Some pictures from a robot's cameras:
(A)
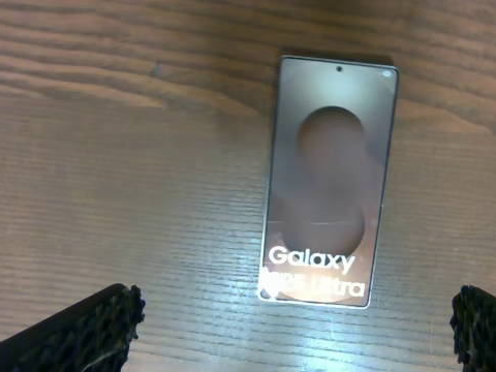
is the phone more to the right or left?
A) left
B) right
B)
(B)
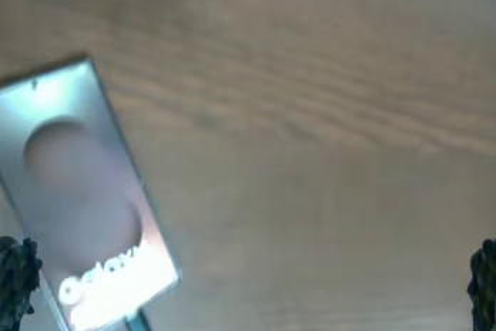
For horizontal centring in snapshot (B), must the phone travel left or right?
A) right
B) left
A)
